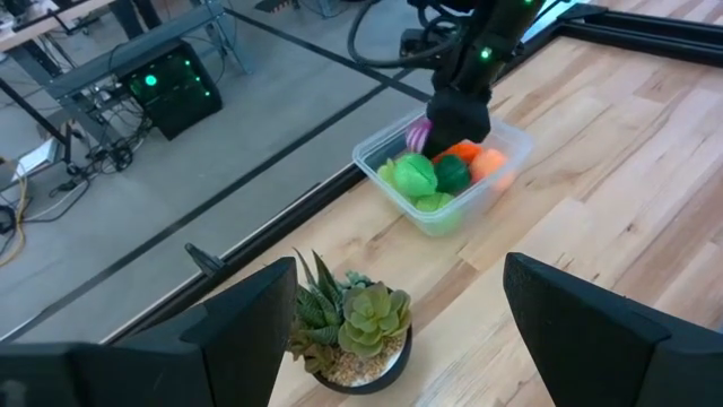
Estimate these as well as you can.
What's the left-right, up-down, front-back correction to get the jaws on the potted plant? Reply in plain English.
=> I'd say 0.9 inches to the left, 6.1 inches down and 6.1 inches forward.
